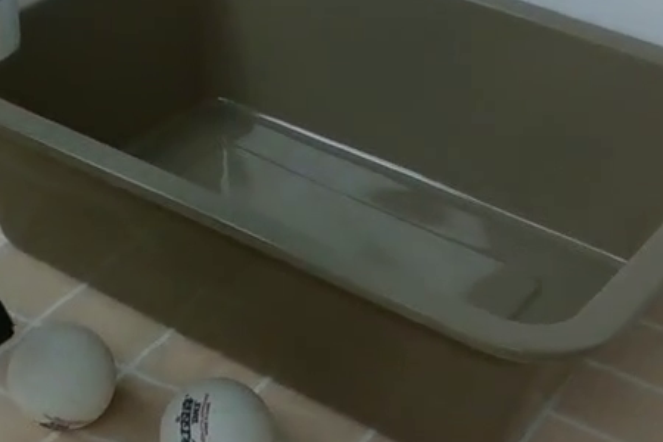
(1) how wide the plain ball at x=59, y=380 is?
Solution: Close to 0.039 meters.
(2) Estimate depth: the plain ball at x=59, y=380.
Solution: 0.481 meters.
